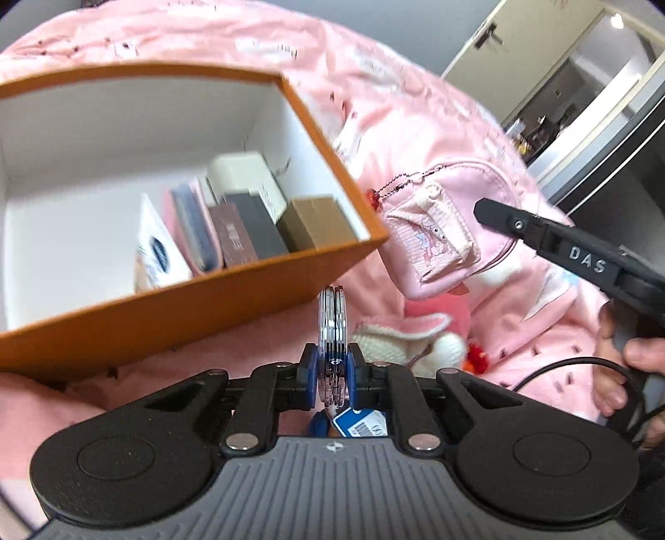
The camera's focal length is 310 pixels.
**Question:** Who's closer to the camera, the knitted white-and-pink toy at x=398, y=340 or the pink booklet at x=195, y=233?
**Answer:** The pink booklet.

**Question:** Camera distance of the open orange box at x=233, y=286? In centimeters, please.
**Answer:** Approx. 16.5 cm.

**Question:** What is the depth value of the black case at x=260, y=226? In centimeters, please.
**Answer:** Approx. 22.4 cm.

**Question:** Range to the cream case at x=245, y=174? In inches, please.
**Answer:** Approx. 11.8 in.

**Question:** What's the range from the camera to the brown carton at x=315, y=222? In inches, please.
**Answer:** Approx. 9.5 in.

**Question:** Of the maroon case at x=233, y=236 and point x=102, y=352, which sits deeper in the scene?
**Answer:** The maroon case at x=233, y=236.

